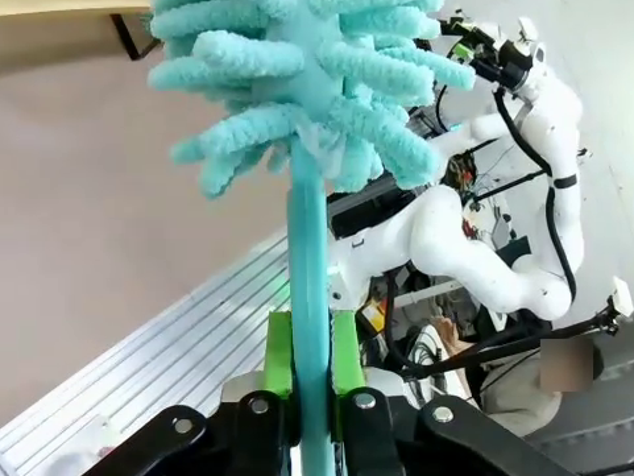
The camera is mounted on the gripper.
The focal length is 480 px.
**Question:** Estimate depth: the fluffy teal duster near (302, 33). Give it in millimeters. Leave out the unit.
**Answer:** 105

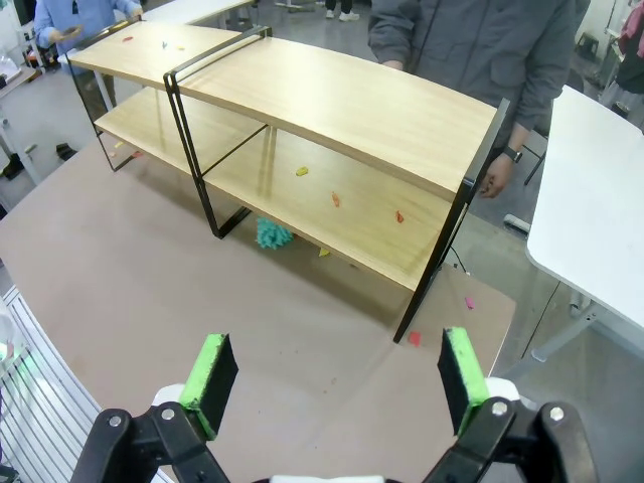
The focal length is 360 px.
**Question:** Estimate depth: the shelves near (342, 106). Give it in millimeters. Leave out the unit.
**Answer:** 404

